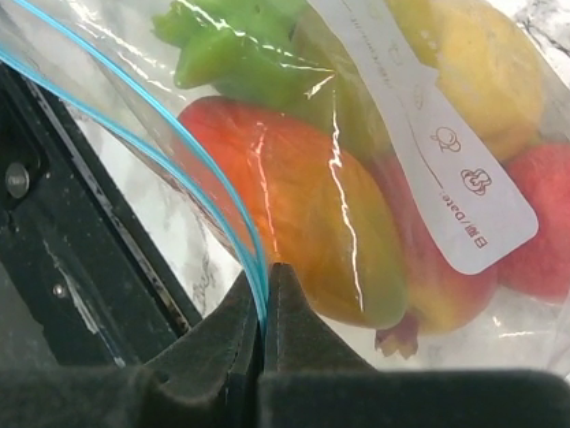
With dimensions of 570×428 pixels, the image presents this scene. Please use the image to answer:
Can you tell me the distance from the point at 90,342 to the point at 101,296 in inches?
1.60

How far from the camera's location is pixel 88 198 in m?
0.428

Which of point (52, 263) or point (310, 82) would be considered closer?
point (310, 82)

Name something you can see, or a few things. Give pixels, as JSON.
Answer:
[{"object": "zipper", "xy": [248, 242]}]

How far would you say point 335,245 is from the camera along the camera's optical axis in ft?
0.466

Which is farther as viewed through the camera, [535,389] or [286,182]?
[286,182]

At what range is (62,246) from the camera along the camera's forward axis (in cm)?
44.5

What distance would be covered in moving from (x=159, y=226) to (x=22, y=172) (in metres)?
0.151

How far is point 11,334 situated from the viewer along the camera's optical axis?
489mm

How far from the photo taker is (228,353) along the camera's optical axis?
0.085 m

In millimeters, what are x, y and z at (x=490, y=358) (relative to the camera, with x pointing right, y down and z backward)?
(103, 73, -269)

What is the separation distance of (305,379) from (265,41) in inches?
5.45

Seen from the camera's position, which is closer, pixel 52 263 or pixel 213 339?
pixel 213 339

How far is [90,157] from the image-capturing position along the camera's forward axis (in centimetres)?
42.3

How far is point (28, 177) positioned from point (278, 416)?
473 millimetres

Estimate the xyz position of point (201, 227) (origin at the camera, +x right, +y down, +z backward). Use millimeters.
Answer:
(-58, 9, -373)

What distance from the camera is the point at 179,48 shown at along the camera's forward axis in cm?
15.3

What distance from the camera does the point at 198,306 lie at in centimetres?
38.1
